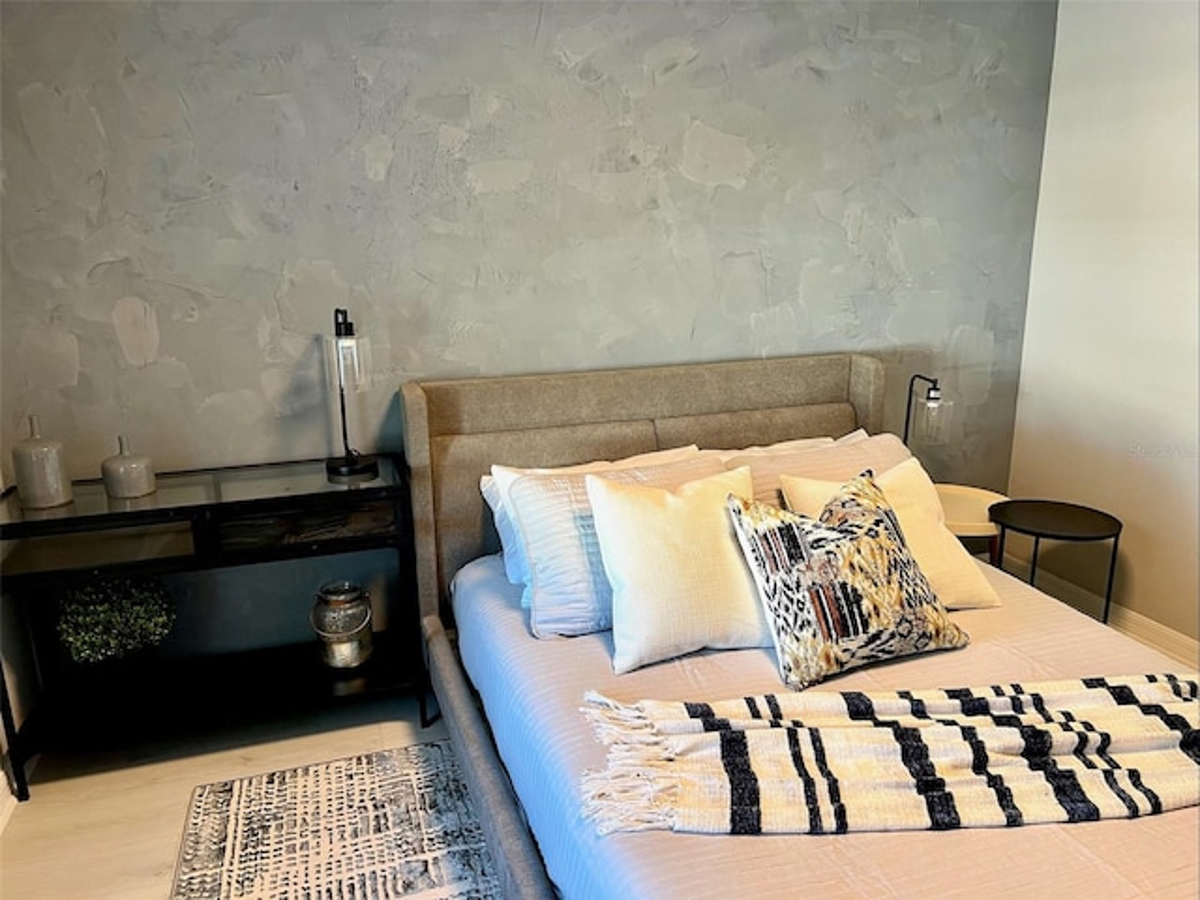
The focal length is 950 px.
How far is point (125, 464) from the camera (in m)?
2.543
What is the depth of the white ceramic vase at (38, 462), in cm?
245.3
